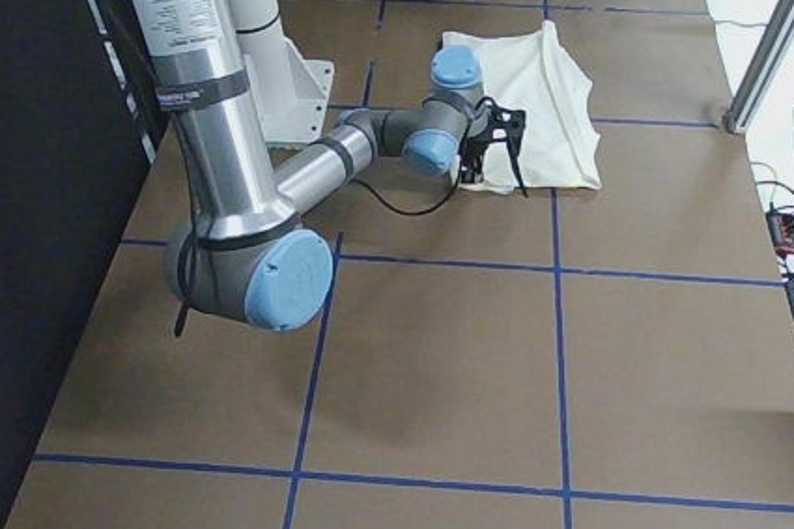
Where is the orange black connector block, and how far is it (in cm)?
(785, 228), 137.5 cm
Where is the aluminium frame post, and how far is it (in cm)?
(779, 51), 126.0 cm
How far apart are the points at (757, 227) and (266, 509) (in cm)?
99.6
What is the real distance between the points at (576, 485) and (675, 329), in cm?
33.4
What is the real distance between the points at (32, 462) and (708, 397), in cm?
104.4
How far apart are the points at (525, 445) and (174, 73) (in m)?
0.71
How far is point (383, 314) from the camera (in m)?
1.18
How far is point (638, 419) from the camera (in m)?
1.07
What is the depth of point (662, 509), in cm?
99.1
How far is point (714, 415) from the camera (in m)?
1.07
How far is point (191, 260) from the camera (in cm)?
78.2
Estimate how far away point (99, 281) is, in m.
1.24
